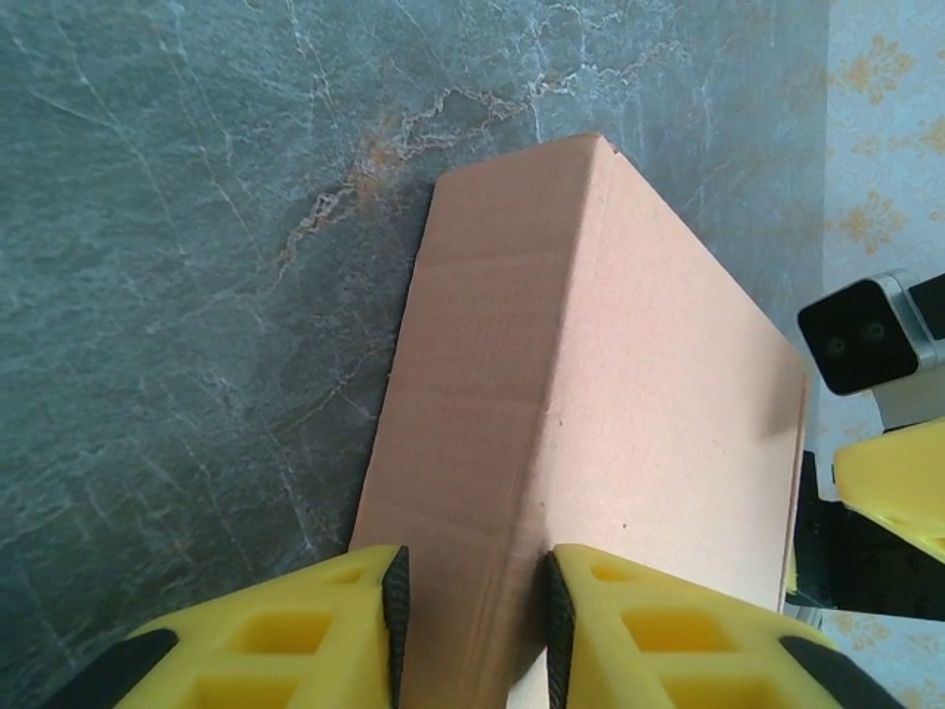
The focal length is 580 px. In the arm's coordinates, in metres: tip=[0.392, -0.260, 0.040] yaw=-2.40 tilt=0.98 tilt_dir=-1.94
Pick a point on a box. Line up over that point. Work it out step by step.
Box: pixel (634, 384)
Spot straight below the gripper: (472, 570)
Offset right in the picture: about 0.034 m
Offset up in the picture: about 0.027 m
Picture right, in the arm's axes = (cos(yaw), sin(yaw)) = (cos(-2.40), sin(-2.40)) = (-0.737, -0.675)
Picture up, in the arm's axes = (-sin(yaw), cos(yaw)) = (0.675, -0.737)
Move = offset right * picture right + offset up * picture up = 0.034 * (-0.737, -0.675) + 0.027 * (0.675, -0.737) = (-0.007, -0.043) m
Target = tip + move = (0.392, -0.260) + (-0.007, -0.043) = (0.385, -0.303) m
Length of the move = sqrt((-0.007)^2 + (-0.043)^2) = 0.044 m
Lined up already (within 0.02 m)? 0.044 >= 0.02, so no
